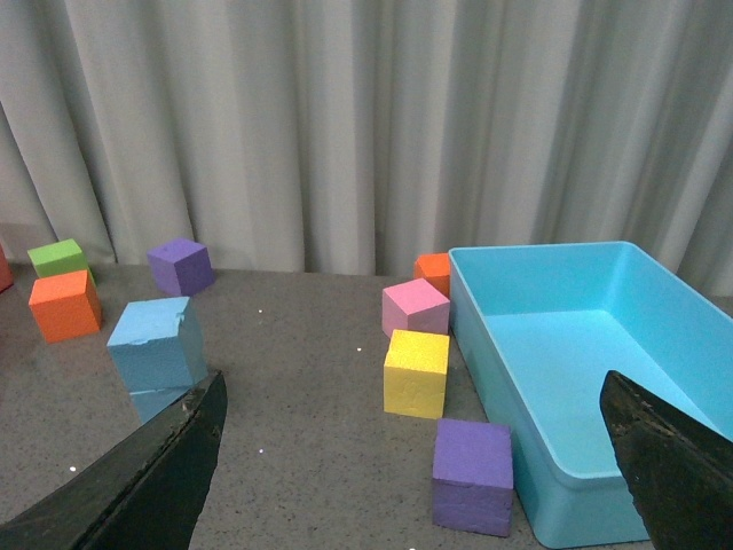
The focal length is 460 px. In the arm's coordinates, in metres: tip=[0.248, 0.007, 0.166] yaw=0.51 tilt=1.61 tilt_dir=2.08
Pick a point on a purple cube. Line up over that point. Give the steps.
Purple cube: at (472, 463)
Going straight down, the gripper lands: below the picture
Gap right in the picture ≈ 0.064 m
Gap up in the picture ≈ 0.156 m
Picture right, in the arm's axes = (cos(yaw), sin(yaw)) = (cos(0.51), sin(0.51)) = (0.873, 0.488)
Picture up, in the arm's axes = (-sin(yaw), cos(yaw)) = (-0.488, 0.873)
Move = gap right * picture right + gap up * picture up = 0.064 * (0.873, 0.488) + 0.156 * (-0.488, 0.873) = (-0.020, 0.167) m
Target = tip + move = (0.248, 0.007) + (-0.020, 0.167) = (0.228, 0.174) m
Length of the move = sqrt((-0.020)^2 + 0.167^2) = 0.168 m
Already lined up (within 0.02 m)? 0.168 >= 0.02, so no
